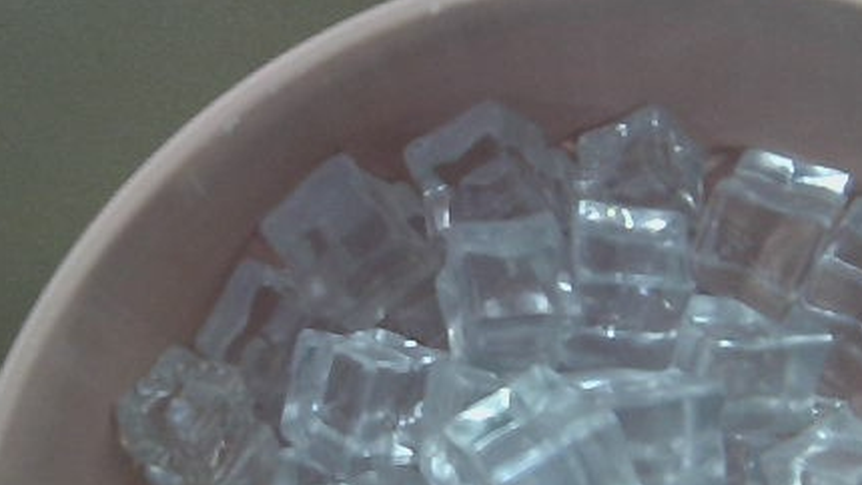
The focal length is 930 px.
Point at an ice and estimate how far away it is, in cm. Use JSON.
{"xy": [772, 213], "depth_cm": 17.3}
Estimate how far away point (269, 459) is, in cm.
17.9
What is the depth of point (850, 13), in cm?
13.1
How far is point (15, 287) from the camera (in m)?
0.223
